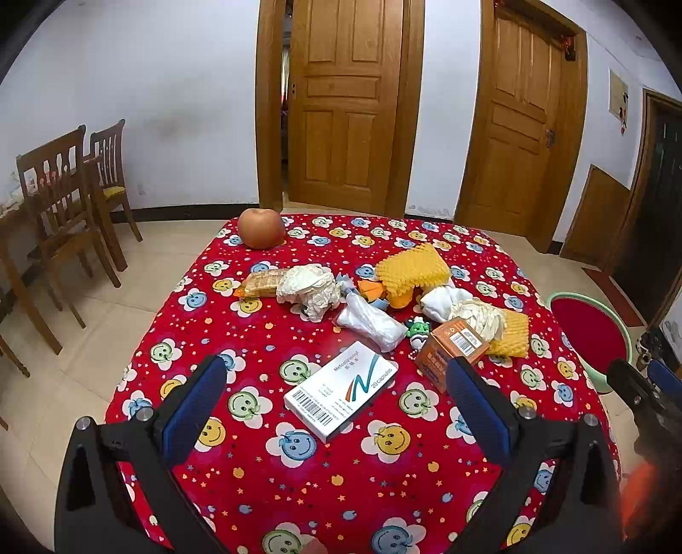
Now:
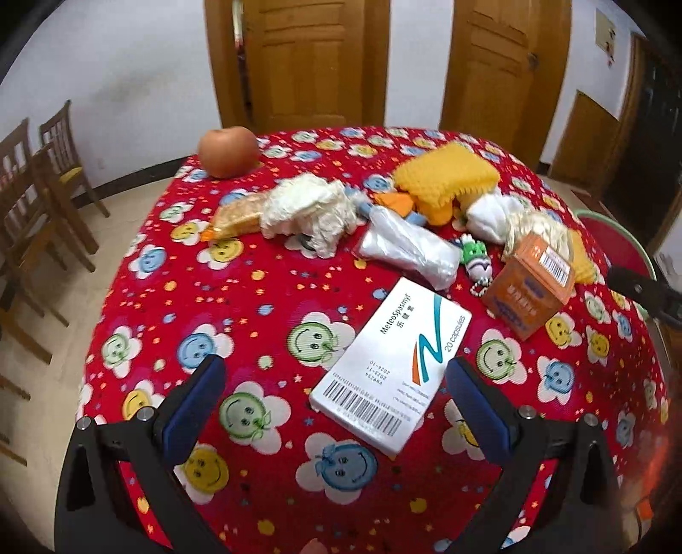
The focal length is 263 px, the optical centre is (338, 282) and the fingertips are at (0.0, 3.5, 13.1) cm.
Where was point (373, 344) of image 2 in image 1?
[327, 375]
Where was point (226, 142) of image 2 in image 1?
[260, 222]
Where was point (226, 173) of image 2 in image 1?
[257, 246]
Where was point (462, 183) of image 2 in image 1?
[416, 280]
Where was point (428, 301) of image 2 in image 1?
[369, 357]
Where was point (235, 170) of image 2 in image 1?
[264, 245]
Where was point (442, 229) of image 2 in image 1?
[401, 311]
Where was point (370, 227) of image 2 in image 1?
[346, 306]
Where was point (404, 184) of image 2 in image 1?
[381, 276]
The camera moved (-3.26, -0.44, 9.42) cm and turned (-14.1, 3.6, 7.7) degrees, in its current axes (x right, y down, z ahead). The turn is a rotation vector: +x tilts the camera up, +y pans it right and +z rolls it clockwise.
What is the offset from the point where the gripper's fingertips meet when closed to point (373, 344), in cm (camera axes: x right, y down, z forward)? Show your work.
In image 1: (327, 375)
Lens distortion: small
Corrected for the turn = (327, 375) rotated by (14.1, -3.6, -7.7) degrees = (319, 309)
Disparity in x = 319 - 373 = -54 px
Pixels from centre = 319 - 338 = -19 px
Depth = (focal length · move right - pixels from centre · move ahead) / disparity = (263 · (-3.26) - (-19) · 9.42) / (-54) = (-857.38 - (-178.98)) / (-54) = -678.4 / (-54) = 12.6 cm
Right of the camera = (x - centre x) · depth / focal length = (373 - 338) · 12.6 / 263 = 1.7 cm
Down from the camera = (y - centre y) · depth / focal length = (344 - 282) · 12.6 / 263 = 3.0 cm
From the fingertips = (right, down, depth) - fingertips = (1.7, 3.0, 12.6) - (0.0, 3.5, 13.1) = (1.7, -0.5, -0.5) cm
Between the fingers? yes
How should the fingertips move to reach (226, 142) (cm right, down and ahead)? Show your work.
In image 1: (260, 222)
Lens distortion: too large to triangulate
Estimated depth ≈ 24.4 cm
Right of the camera ≈ -12.5 cm
Down from the camera ≈ -15.6 cm
From the fingertips = (right, down, depth) - fingertips = (-12.5, -15.6, 24.4) - (0.0, 3.5, 13.1) = (-12.5, -19.1, 11.3) cm
Between the fingers? no
